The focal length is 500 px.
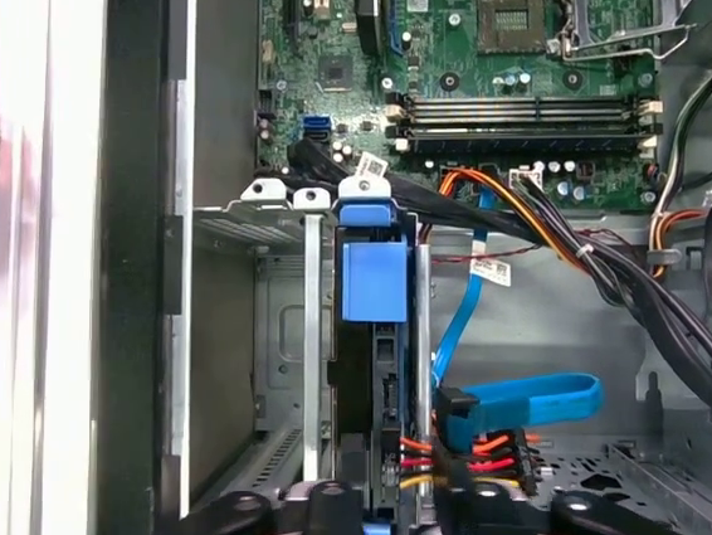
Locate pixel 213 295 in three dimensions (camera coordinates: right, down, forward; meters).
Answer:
(-0.071, 0.014, 0.249)

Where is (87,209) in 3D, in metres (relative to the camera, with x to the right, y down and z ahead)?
(-0.187, -0.040, 0.350)

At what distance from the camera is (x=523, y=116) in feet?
0.983

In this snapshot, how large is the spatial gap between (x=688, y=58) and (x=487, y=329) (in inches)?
8.27

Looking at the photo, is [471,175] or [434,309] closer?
[471,175]

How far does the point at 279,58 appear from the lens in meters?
0.322

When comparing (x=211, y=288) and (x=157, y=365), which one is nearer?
(x=157, y=365)

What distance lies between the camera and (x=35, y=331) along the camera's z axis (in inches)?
13.74

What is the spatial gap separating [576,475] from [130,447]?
0.235 meters

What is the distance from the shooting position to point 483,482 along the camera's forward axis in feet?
0.394

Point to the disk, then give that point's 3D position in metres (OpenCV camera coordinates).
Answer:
(376, 335), at (0.007, 0.023, 0.173)

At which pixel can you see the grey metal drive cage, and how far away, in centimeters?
(283, 322), 33.0 centimeters

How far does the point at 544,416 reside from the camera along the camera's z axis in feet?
0.595

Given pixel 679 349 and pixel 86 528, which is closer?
pixel 679 349

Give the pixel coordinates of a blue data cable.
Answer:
(521, 402)

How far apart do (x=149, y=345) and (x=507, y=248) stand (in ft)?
0.614

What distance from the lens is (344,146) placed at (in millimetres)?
315

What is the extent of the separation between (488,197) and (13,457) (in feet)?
1.184

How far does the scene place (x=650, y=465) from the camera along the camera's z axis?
290 mm

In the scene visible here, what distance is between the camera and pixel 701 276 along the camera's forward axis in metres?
0.239
